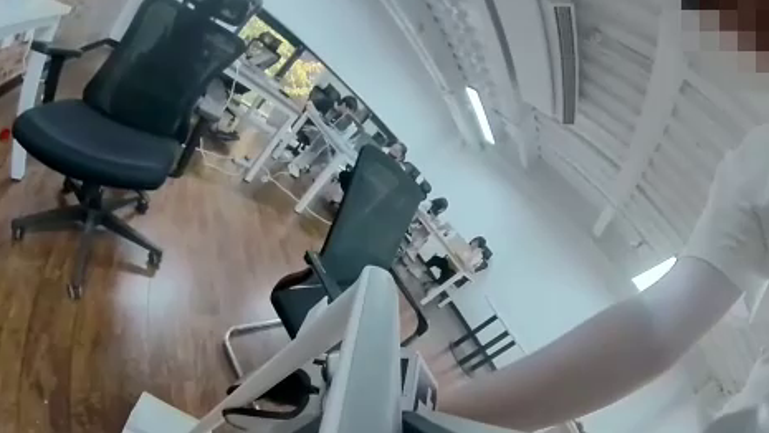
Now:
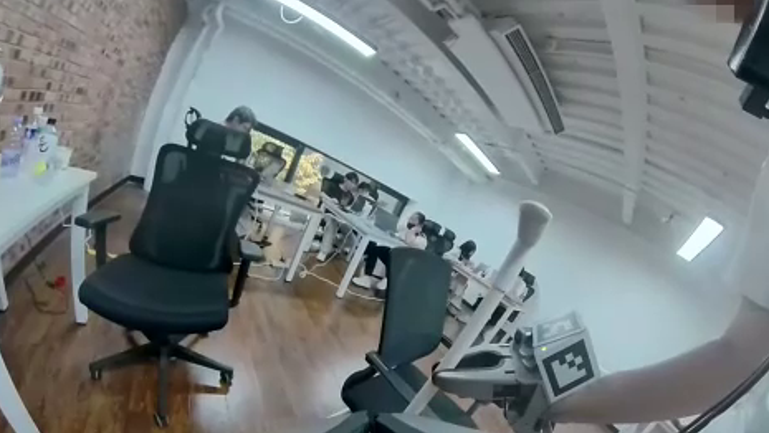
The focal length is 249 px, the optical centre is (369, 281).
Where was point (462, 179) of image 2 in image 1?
[456, 137]
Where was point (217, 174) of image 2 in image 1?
[201, 34]
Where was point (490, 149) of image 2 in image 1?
[494, 116]
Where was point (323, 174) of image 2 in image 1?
[316, 83]
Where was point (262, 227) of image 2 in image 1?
[234, 120]
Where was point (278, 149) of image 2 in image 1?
[276, 43]
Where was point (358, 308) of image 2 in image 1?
[313, 228]
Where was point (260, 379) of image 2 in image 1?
[191, 270]
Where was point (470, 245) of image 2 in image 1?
[442, 202]
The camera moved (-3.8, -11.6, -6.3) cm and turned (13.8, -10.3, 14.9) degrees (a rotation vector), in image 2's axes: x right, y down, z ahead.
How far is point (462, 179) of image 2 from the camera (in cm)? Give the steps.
In image 1: (456, 137)
Lens distortion: too large to triangulate
Depth by eye ≈ 509.1 cm
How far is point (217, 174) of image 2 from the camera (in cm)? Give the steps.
In image 1: (201, 34)
Lens distortion: too large to triangulate
Depth by eye ≈ 106.0 cm
